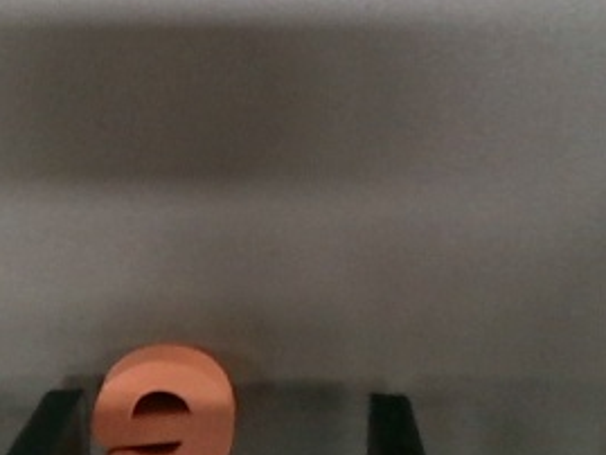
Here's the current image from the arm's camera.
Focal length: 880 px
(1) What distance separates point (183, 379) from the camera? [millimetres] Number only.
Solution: 156
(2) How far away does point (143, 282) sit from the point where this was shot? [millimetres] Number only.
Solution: 158
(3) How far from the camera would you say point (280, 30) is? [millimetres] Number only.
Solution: 147
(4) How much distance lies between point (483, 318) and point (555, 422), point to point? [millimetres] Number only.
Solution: 25
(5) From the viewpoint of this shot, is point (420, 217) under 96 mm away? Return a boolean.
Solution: False
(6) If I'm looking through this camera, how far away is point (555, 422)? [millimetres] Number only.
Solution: 170
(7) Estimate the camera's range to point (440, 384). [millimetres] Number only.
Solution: 167
